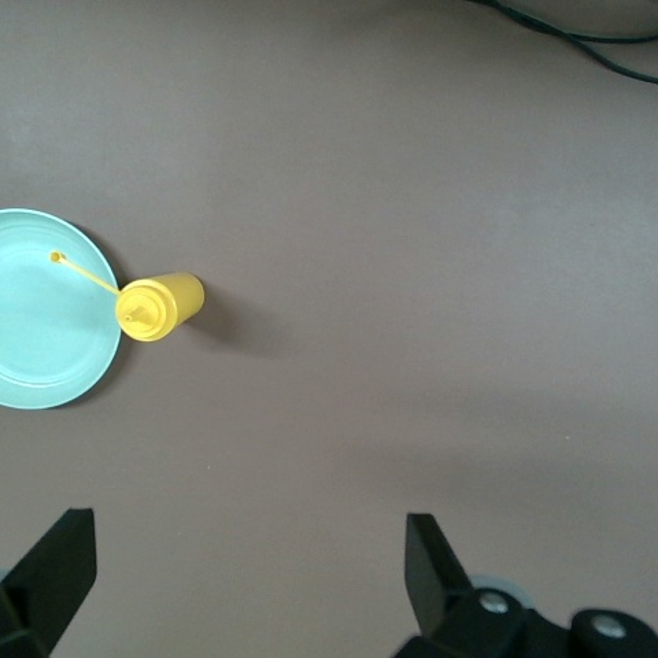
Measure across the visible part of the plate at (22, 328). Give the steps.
Actual size ≈ 19.9 cm
Opposite edges: (21, 209), (21, 407)
Apparent size = 407 − 209 = 198 px
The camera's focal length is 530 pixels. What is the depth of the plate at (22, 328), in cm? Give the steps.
Distance from the camera = focal length × actual size ÷ apparent size = 530 × 19.9 ÷ 198 = 53.3 cm
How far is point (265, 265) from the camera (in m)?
0.533
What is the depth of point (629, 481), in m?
0.559
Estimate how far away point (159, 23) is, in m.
0.505
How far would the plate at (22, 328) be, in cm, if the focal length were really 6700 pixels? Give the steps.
Distance from the camera = focal length × actual size ÷ apparent size = 6700 × 19.9 ÷ 198 = 673.4 cm
